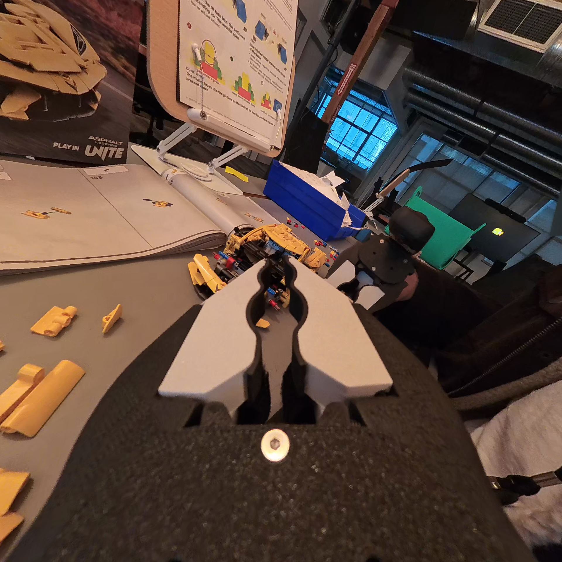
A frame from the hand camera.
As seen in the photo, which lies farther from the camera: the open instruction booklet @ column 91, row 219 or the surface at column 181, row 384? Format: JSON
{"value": "open instruction booklet @ column 91, row 219"}
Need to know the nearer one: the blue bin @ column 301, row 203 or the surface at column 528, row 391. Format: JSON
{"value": "surface at column 528, row 391"}
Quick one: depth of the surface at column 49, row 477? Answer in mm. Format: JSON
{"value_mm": 117}
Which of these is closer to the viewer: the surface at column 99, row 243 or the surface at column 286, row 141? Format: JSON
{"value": "surface at column 99, row 243"}
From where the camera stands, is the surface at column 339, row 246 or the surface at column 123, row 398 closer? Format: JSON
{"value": "surface at column 123, row 398"}
